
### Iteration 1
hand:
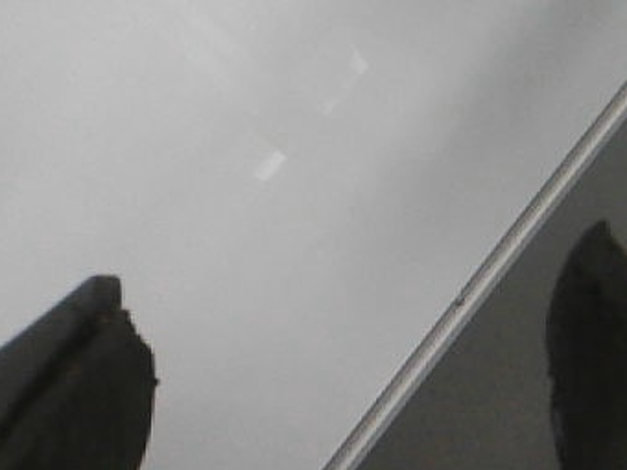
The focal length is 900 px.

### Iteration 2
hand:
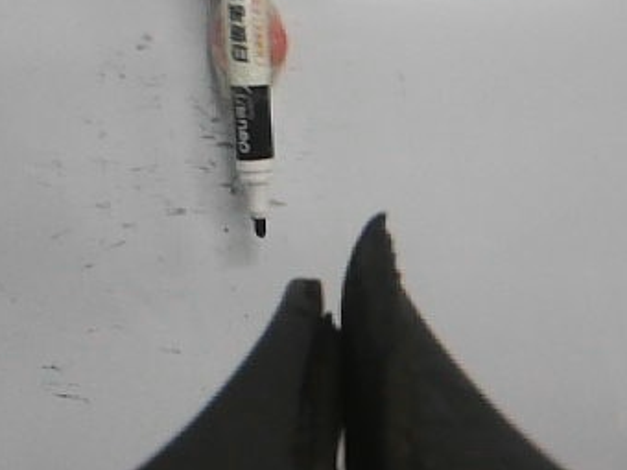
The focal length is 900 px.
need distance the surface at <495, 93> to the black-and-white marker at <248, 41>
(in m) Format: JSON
{"value_m": 0.104}
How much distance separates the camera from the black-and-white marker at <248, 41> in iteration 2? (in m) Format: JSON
{"value_m": 0.325}
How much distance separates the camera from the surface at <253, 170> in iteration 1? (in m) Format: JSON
{"value_m": 0.373}
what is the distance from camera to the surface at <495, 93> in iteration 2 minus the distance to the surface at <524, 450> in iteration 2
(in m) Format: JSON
{"value_m": 0.277}
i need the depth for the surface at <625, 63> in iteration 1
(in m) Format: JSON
{"value_m": 0.480}
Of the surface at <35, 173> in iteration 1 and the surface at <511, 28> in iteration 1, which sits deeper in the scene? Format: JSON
{"value": "surface at <511, 28> in iteration 1"}
